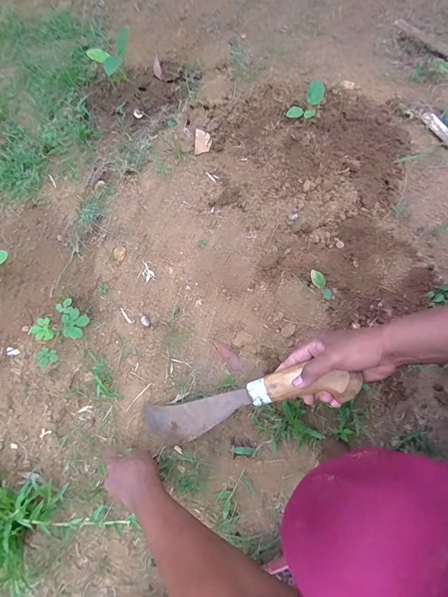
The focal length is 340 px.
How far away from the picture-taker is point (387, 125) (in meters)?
0.773

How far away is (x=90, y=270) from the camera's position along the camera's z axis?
64.3 centimetres

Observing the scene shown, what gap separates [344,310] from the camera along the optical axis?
0.612 meters

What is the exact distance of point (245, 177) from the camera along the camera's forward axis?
694 mm

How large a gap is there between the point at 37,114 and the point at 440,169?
1.026 metres

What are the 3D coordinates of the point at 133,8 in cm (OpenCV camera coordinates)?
(-30.6, -97.6, 115.3)

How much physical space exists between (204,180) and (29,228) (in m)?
0.389

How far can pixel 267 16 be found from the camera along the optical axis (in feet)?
3.524

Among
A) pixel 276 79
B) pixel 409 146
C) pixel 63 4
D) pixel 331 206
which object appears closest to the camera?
pixel 331 206

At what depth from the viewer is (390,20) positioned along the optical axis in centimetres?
102.4

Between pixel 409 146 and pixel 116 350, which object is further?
pixel 409 146

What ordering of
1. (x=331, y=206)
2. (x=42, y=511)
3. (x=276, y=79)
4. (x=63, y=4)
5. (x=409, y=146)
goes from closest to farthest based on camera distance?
(x=42, y=511), (x=331, y=206), (x=409, y=146), (x=276, y=79), (x=63, y=4)

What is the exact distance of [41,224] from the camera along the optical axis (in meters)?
0.727

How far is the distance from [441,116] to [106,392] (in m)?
0.953

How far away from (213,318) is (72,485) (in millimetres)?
359

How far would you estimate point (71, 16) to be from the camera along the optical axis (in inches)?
44.30

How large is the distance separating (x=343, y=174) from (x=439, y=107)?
376 mm

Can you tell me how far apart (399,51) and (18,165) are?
1063 millimetres

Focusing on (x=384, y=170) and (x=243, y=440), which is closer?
(x=243, y=440)

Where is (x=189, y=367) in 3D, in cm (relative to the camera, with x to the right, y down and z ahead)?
(-6.2, 12.2, 61.0)

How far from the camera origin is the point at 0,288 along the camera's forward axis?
2.131 feet

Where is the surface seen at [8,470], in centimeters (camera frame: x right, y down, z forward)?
(-35.8, 28.7, 56.9)

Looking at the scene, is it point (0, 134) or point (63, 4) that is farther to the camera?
point (63, 4)
